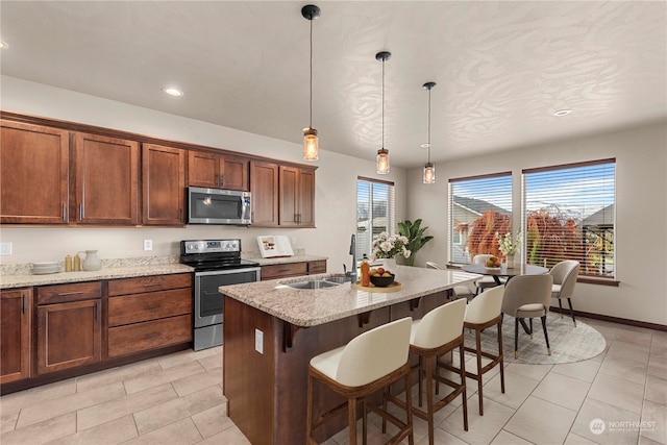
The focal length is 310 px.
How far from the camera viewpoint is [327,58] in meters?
2.48

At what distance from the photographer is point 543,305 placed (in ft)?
11.0

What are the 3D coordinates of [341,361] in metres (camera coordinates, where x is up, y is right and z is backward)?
(-0.67, 0.04, -1.50)

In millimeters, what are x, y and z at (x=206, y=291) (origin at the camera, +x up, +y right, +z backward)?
(-763, -1405, -3432)

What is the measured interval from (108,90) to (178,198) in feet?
4.06

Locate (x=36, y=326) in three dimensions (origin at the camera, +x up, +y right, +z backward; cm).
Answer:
(-86, -246, -257)

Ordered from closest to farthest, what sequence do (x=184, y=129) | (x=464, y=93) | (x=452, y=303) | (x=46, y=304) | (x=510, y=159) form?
(x=452, y=303) → (x=46, y=304) → (x=464, y=93) → (x=184, y=129) → (x=510, y=159)

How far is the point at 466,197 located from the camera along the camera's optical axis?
607cm

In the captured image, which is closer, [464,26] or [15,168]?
[464,26]

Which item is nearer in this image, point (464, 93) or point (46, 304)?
point (46, 304)

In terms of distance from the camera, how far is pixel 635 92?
3.07m

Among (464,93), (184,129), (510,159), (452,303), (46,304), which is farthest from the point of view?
(510,159)

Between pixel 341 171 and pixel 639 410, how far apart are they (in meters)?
4.58

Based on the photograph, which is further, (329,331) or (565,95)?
(565,95)

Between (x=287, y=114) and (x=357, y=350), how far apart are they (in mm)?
3016

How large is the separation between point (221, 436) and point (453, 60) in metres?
3.26

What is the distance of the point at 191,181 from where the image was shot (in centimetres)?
366

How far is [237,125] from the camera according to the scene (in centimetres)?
414

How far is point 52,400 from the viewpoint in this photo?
8.09 feet

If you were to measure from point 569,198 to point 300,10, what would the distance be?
4.91 meters

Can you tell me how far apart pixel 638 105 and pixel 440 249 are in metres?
3.70

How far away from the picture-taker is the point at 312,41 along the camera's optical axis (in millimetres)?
2258

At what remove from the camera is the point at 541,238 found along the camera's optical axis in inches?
201
